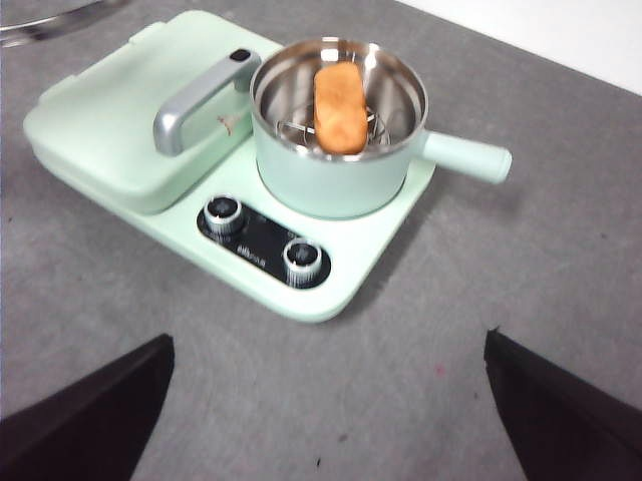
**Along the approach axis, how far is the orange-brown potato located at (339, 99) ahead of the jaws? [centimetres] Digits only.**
31.3

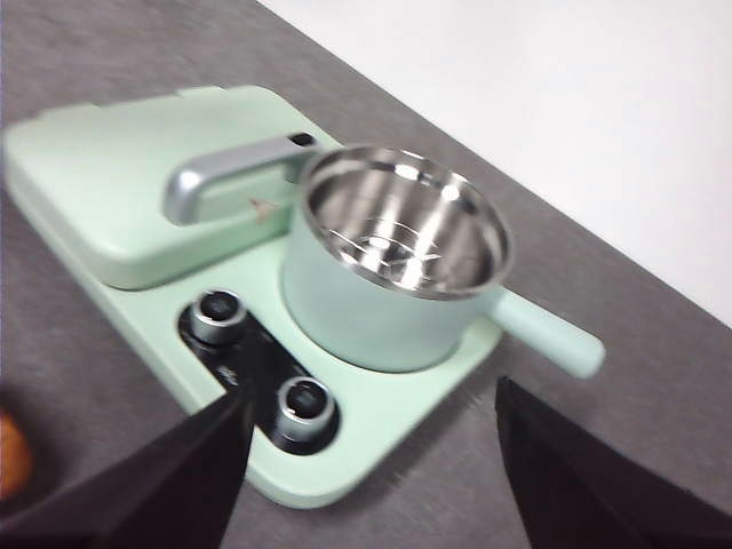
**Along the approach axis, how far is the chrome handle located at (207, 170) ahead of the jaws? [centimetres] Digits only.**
24.6

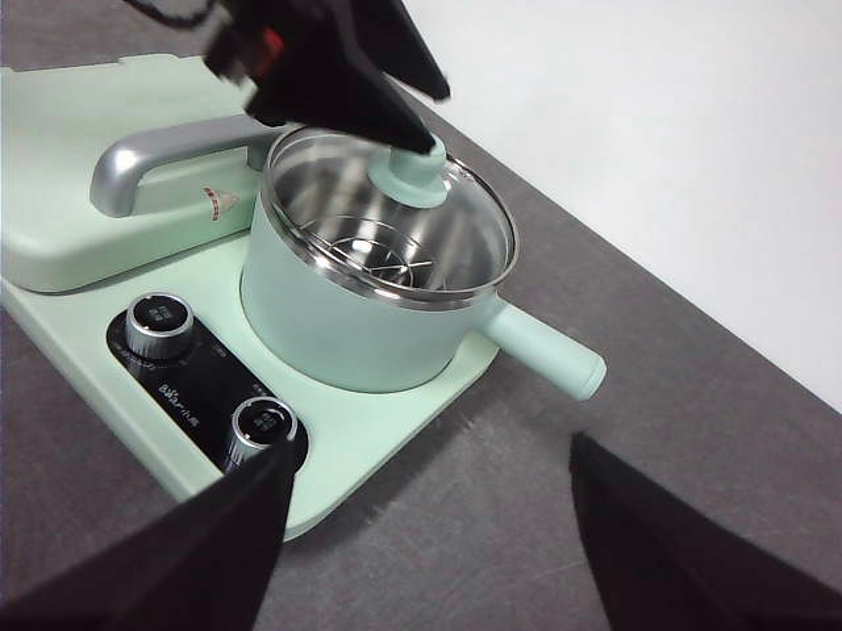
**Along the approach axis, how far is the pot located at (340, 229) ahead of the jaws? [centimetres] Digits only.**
29.3

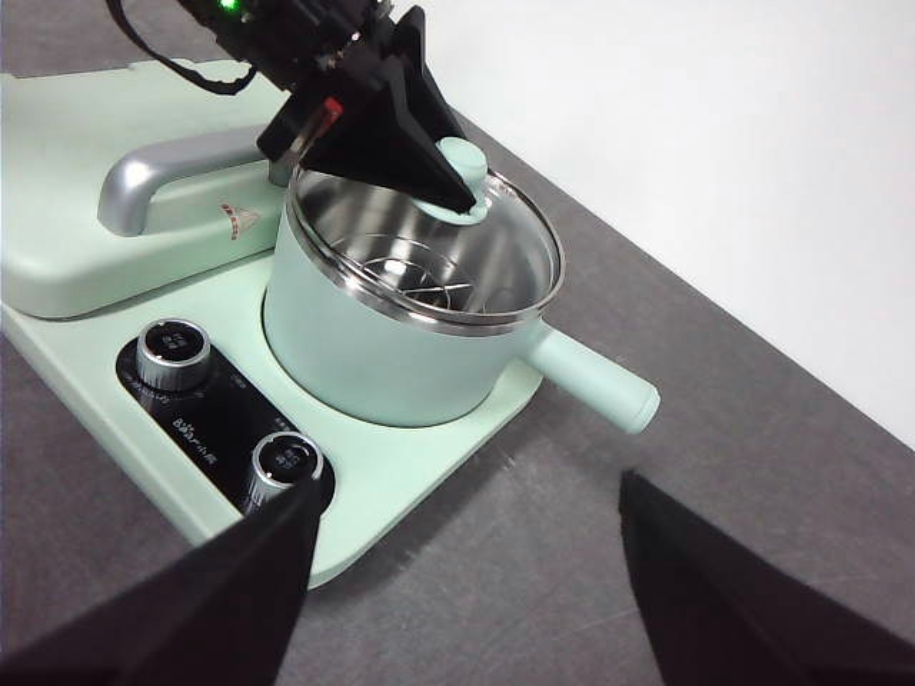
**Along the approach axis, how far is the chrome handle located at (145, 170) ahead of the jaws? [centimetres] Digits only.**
23.0

